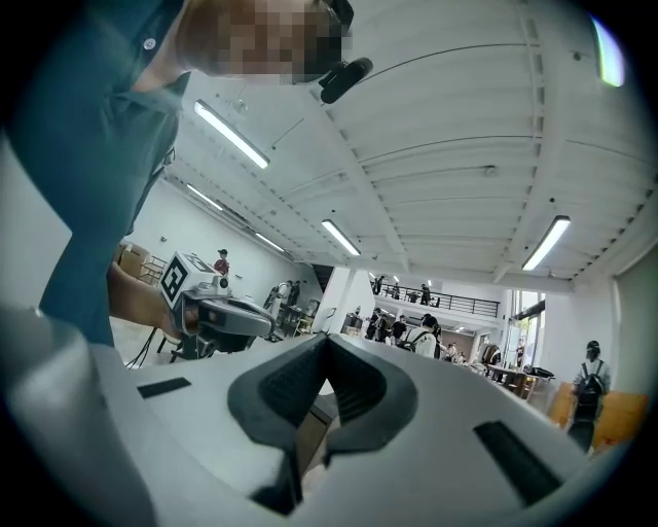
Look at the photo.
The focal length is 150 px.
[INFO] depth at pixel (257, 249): 4684 mm
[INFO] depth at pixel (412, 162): 1308 mm
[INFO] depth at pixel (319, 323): 4741 mm
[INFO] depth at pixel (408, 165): 1360 mm
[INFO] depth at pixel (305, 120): 1258 mm
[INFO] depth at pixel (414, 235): 2393 mm
